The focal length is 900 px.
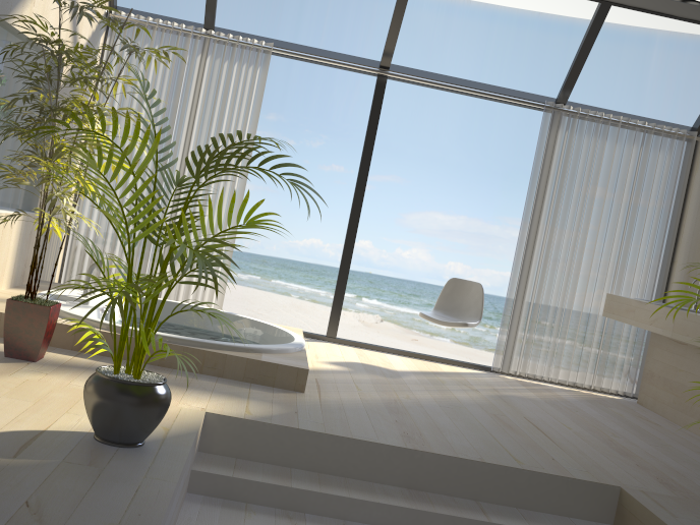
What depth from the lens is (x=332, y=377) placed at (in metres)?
5.28

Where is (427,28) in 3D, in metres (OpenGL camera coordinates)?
(1.47, 4.41, -16.98)

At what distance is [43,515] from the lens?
7.62 ft

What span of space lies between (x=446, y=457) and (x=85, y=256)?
366cm

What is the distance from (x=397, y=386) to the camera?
545 centimetres

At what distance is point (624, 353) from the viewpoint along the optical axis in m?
6.89

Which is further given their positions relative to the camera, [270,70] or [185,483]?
[270,70]

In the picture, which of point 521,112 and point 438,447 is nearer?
point 438,447

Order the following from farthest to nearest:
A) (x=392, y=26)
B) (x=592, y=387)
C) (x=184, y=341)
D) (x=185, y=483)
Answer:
(x=592, y=387) > (x=392, y=26) > (x=184, y=341) > (x=185, y=483)

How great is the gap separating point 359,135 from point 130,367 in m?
14.2

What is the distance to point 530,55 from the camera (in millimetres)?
16872

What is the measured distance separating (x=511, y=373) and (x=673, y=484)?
2.75 meters

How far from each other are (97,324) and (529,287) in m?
3.46

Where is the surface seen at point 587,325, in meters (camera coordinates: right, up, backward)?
(1.80, -0.47, -6.85)

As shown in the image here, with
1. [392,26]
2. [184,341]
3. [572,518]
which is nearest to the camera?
[572,518]

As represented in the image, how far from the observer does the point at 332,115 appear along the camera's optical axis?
1697 cm

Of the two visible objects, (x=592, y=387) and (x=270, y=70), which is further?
(x=270, y=70)

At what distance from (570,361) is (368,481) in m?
3.39

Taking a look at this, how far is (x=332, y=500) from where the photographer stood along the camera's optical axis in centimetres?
359

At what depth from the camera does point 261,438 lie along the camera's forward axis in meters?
3.83

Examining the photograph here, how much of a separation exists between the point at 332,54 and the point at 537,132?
35.4 feet

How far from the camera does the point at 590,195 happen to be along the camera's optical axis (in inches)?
269

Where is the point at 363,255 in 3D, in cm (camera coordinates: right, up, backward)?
(26, 13, -1714)
